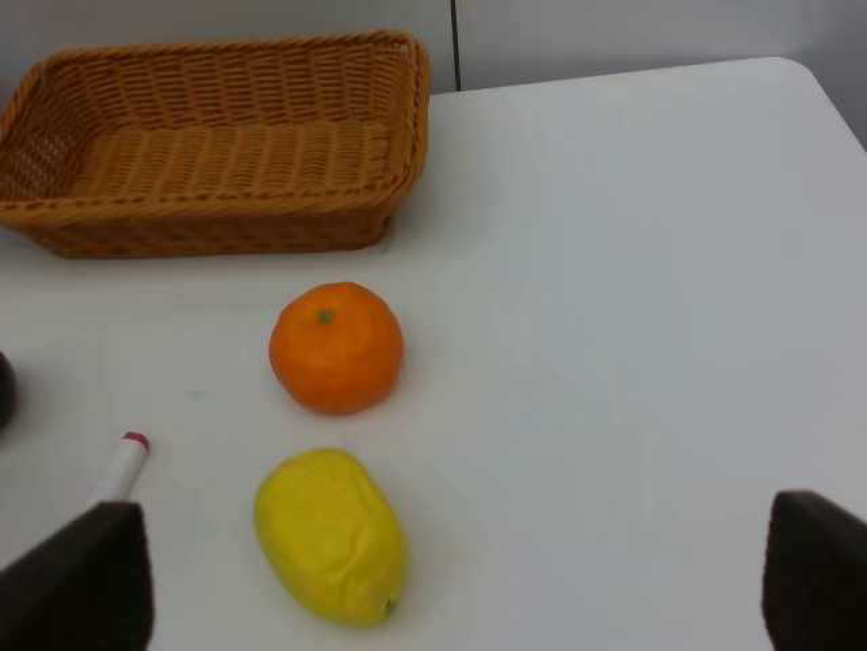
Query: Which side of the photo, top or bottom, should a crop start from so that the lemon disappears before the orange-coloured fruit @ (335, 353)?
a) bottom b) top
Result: a
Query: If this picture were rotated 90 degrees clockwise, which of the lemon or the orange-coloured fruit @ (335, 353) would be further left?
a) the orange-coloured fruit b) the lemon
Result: b
